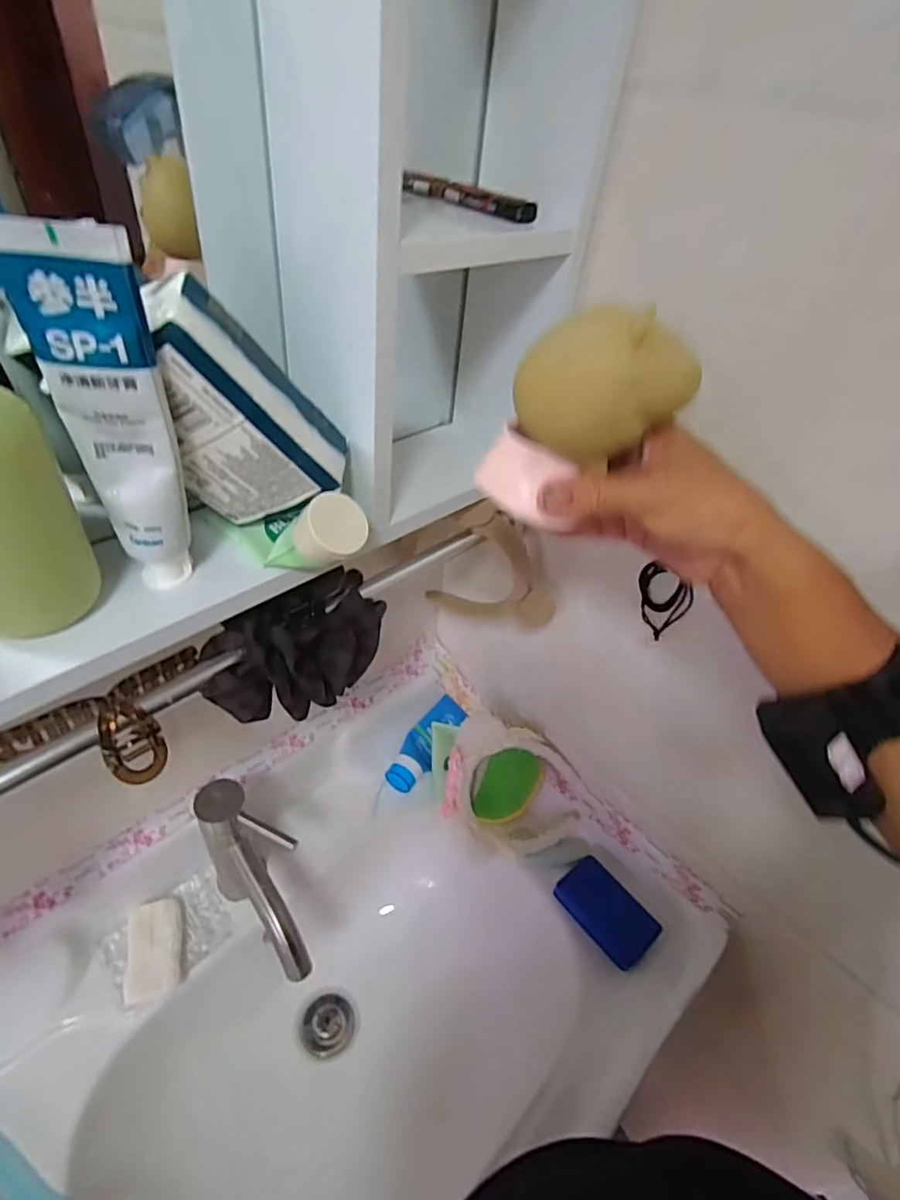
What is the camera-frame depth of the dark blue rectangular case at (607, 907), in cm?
64.4
